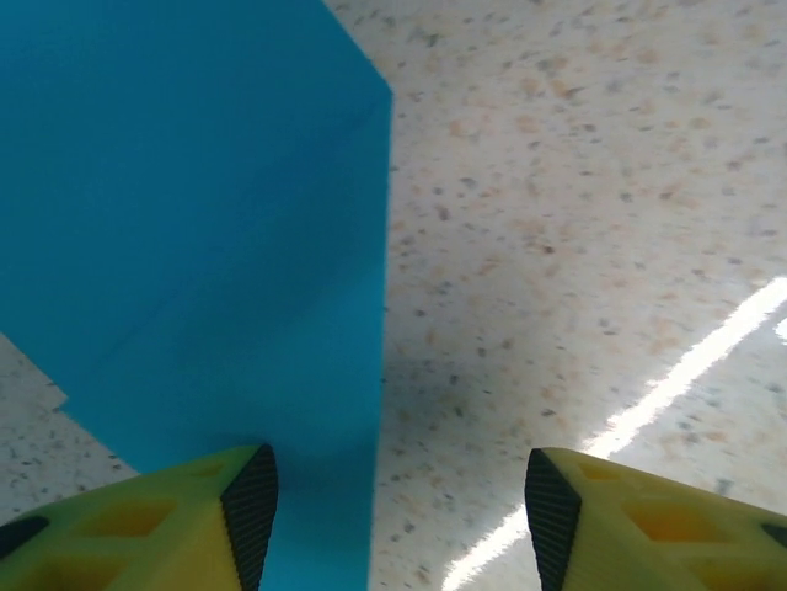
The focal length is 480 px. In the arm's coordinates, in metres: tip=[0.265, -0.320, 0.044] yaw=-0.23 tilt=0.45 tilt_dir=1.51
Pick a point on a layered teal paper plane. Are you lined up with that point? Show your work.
Layered teal paper plane: at (194, 147)
Going straight down, the gripper lands at: (410, 423)
Offset right in the image ≈ -0.057 m
Offset up in the image ≈ 0.072 m
Image right, in the arm's axes = (cos(yaw), sin(yaw)) = (cos(-0.23), sin(-0.23)) = (0.974, -0.228)
Image up, in the arm's axes = (-sin(yaw), cos(yaw)) = (0.228, 0.974)
Move = offset right × image right + offset up × image up = -0.057 × (0.974, -0.228) + 0.072 × (0.228, 0.974) = (-0.039, 0.083) m
New position = tip + move = (0.265, -0.320) + (-0.039, 0.083) = (0.226, -0.237) m
Distance to move = √((-0.039)² + 0.083²) = 0.092 m
Lined up (within 0.02 m)? 0.092 ≥ 0.02, so no
